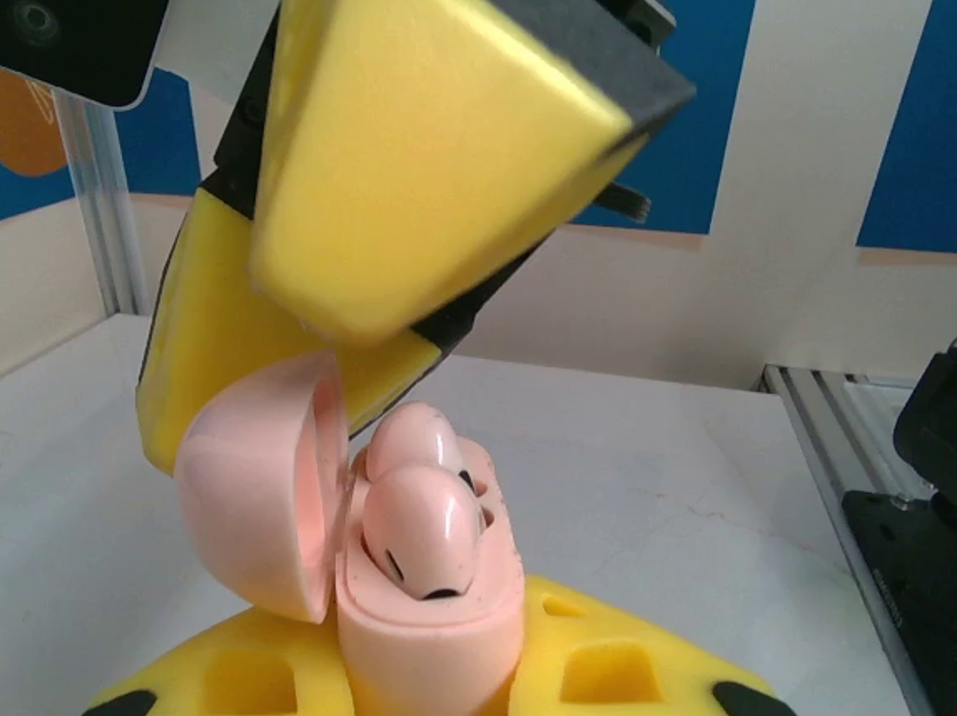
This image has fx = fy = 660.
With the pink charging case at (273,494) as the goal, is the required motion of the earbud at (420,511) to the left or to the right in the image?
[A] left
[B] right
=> [A]
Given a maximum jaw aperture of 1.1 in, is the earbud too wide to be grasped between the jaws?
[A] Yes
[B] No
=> [B]
